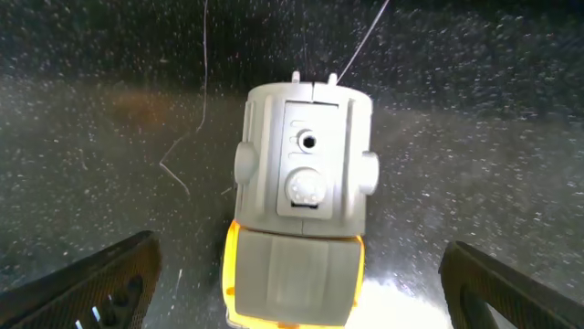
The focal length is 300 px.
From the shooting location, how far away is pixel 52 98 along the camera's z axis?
16.7 cm

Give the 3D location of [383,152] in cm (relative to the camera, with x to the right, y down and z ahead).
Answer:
(5.5, -0.7, 16.5)

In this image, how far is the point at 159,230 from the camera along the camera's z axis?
15.8 cm

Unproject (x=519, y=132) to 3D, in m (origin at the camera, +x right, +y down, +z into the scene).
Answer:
(0.133, -0.018, 0.167)

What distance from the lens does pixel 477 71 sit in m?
0.171

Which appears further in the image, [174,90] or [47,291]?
[174,90]

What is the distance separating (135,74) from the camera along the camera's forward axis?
169 millimetres

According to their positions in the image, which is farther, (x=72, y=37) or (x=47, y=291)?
(x=72, y=37)

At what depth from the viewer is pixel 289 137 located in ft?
0.317

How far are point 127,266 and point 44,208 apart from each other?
116mm

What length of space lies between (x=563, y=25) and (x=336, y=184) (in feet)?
0.629

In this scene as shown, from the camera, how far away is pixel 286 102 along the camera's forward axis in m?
0.098

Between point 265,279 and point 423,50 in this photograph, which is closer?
point 265,279

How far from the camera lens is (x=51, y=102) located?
16.6cm

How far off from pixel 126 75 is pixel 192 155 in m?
0.061

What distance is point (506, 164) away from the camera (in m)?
0.164

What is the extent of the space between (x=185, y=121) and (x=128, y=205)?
2.17 inches
